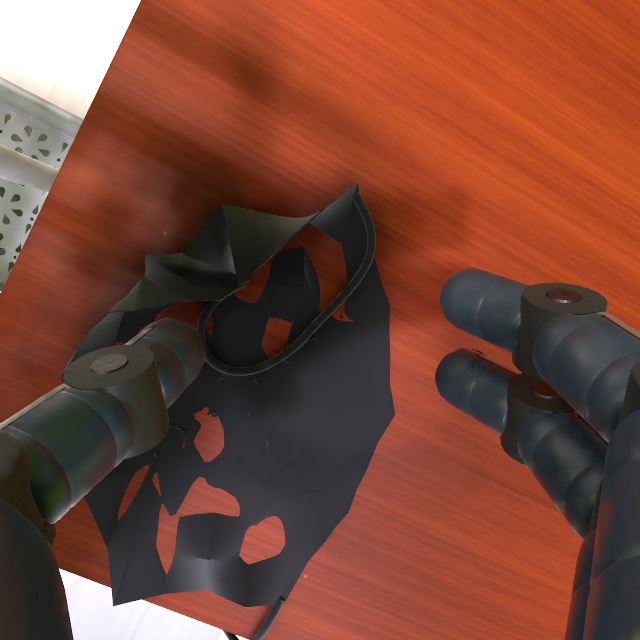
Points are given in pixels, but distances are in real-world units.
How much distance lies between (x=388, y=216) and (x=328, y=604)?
151 millimetres

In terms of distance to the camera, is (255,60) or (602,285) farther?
(602,285)

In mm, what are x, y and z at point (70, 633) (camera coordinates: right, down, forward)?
(-31, 39, 61)

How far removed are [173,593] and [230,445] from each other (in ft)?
0.201

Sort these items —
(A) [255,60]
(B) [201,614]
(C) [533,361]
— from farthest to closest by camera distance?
(B) [201,614]
(A) [255,60]
(C) [533,361]

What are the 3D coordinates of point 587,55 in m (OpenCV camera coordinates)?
(0.097, -0.095, 0.176)

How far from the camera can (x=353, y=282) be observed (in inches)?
6.78

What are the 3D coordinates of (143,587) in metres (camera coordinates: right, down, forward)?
(-0.065, 0.098, 0.179)

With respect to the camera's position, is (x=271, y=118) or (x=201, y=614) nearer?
(x=271, y=118)

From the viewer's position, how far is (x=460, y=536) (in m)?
0.195

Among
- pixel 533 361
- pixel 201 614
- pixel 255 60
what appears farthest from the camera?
pixel 201 614

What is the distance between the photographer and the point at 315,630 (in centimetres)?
19.3

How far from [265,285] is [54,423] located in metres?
0.095

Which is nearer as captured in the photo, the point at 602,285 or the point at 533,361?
the point at 533,361

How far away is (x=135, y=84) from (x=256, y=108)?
39 millimetres

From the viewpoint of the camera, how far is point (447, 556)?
0.196m

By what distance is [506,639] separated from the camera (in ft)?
0.671

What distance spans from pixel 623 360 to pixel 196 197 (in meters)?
0.135

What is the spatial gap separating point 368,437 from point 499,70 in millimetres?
141

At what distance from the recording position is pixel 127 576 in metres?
0.176

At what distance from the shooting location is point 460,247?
0.590 ft

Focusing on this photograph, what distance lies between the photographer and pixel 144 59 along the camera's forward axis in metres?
0.159

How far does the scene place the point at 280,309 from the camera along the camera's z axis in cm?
17.4
